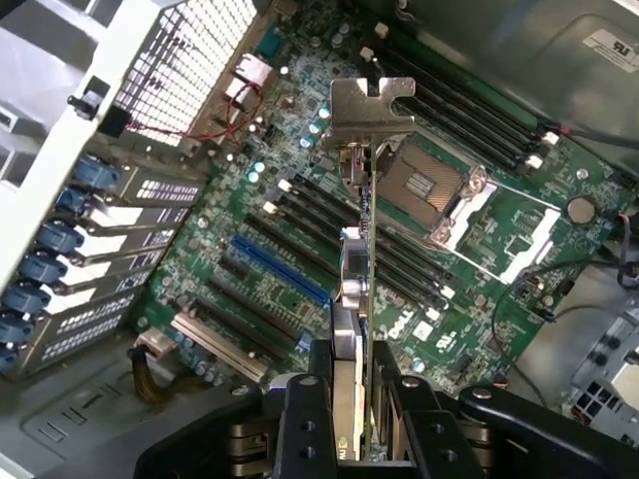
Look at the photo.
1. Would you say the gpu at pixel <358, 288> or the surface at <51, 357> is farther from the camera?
The surface at <51, 357> is deeper.
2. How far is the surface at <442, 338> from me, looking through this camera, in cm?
It's about 32.1 centimeters away.
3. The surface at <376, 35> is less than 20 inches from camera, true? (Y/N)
Y
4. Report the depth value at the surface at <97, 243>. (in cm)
Somewhere near 23.4 centimeters.
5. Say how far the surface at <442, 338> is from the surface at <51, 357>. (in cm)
Approximately 27.8 centimeters.
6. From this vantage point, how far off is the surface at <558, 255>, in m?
About 0.310 meters.
